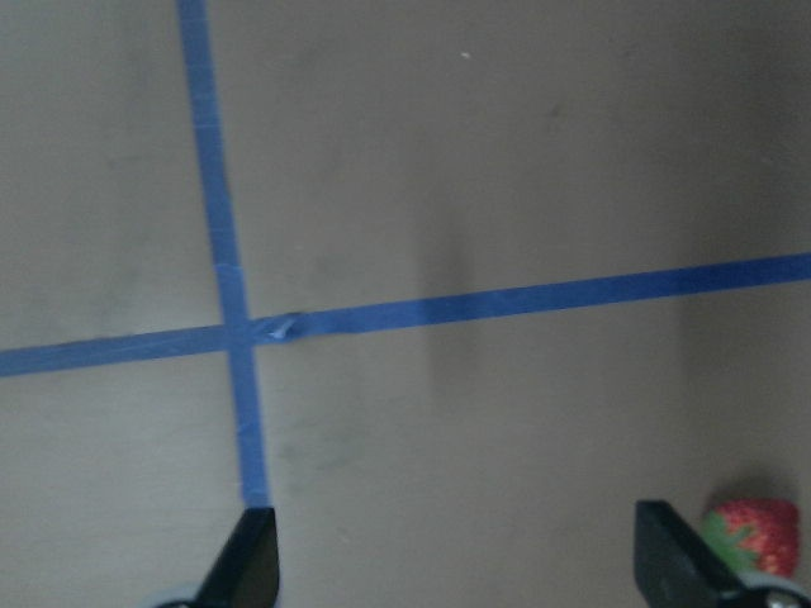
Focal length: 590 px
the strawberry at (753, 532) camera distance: 20.3 cm.
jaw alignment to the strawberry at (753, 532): Right: 10.7 cm / down: 2.5 cm.
